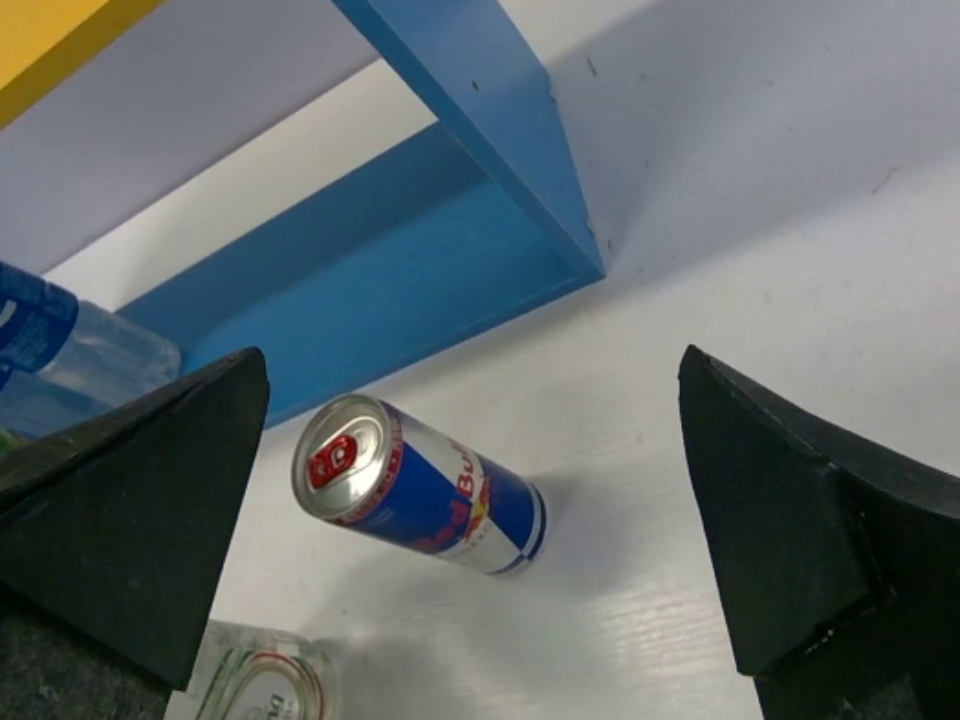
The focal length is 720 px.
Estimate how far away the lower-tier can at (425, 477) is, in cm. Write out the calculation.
Real size: about 4.8 cm
Edge pixels: (403, 544), (440, 433)
Apparent size = sqrt((440 - 403)^2 + (544 - 433)^2) = 117 px
Distance = focal length * real size / apparent size = 720 * 4.8 / 117 = 29.5 cm
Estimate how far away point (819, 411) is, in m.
0.328
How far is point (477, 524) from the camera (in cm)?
32.1
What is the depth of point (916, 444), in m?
0.301
